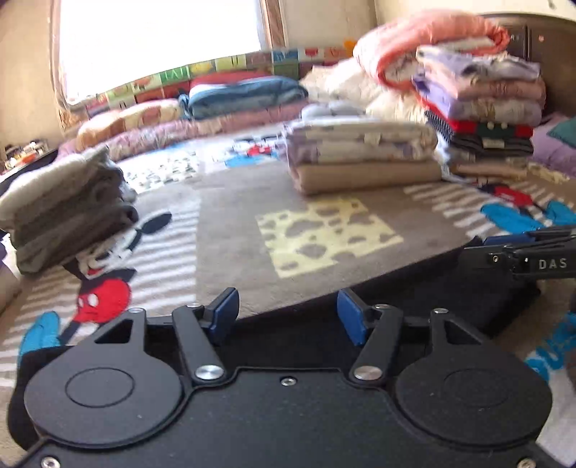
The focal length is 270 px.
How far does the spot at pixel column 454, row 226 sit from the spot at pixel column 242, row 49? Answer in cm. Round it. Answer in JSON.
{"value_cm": 170}

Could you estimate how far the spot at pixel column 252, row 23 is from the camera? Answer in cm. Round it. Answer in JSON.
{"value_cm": 135}

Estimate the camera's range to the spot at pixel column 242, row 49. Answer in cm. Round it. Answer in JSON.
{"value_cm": 141}

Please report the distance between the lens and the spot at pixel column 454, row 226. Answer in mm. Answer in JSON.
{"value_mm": 273}

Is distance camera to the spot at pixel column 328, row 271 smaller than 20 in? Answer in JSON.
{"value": true}

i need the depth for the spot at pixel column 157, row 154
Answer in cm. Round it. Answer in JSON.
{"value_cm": 90}

